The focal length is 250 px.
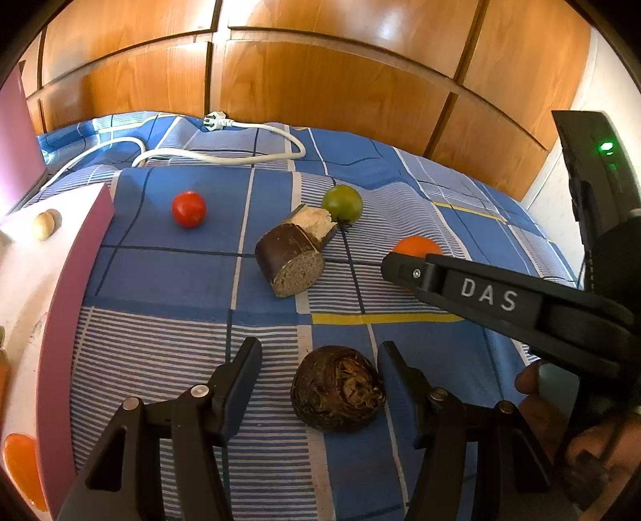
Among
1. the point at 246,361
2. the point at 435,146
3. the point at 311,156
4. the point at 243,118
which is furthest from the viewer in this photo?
the point at 435,146

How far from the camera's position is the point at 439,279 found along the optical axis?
0.078m

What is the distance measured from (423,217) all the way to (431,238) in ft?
0.092

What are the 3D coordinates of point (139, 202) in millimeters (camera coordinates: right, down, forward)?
(-150, -64, 160)

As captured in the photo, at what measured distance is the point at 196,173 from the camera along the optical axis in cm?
18.0

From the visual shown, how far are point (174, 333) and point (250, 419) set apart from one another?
0.060 metres

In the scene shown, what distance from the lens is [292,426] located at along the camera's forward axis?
9.7 cm

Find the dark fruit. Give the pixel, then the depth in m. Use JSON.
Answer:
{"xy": [337, 388], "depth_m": 0.091}

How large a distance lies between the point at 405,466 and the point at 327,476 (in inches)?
1.55

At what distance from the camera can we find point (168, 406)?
2.67 inches

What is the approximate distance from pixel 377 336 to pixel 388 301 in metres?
0.029

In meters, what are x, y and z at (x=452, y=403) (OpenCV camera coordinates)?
(0.045, 0.042, 0.067)

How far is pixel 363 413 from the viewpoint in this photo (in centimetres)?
8.9

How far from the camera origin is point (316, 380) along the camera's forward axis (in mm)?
93

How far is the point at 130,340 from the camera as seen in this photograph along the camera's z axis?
0.329 feet

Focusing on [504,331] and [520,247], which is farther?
[520,247]

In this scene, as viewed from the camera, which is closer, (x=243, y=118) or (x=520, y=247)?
(x=520, y=247)

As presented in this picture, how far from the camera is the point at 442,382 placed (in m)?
0.123
